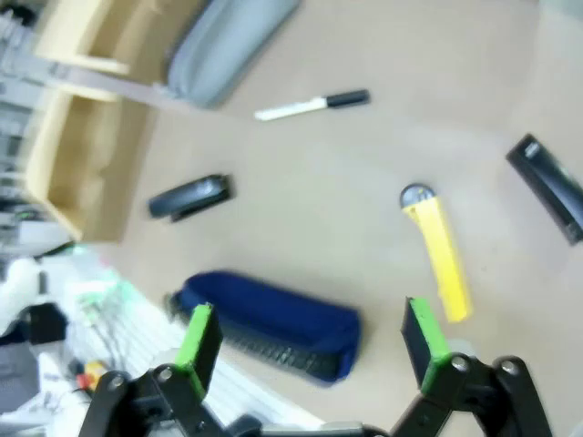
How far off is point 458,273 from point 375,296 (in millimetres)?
92

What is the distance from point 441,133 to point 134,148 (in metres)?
0.438

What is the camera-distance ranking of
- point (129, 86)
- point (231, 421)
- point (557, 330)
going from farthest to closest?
1. point (231, 421)
2. point (129, 86)
3. point (557, 330)

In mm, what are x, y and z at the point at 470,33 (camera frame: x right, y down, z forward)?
(206, -221, 298)

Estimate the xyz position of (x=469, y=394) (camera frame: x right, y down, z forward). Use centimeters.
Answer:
(5.5, 5.2, 8.2)

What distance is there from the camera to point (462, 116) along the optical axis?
307 mm

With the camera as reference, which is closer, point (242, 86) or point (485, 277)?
point (485, 277)

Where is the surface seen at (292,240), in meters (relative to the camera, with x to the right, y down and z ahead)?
(0.002, 0.018, 0.387)

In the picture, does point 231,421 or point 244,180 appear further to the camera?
point 231,421

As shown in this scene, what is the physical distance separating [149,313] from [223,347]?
0.353 m

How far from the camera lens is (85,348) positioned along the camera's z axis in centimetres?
83.4

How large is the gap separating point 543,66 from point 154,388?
1.421 feet

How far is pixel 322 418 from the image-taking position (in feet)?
1.201

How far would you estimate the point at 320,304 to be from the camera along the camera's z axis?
1.166 feet

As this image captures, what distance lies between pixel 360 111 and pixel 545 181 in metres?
0.211

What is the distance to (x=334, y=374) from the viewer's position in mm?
289

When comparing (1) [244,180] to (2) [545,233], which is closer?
(2) [545,233]

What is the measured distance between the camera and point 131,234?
51.4 cm

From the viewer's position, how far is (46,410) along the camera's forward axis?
76.3 cm

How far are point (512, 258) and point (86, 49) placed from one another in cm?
72.9

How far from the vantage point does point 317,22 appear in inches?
14.77

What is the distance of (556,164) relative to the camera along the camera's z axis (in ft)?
0.757

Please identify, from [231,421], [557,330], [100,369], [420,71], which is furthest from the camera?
[100,369]
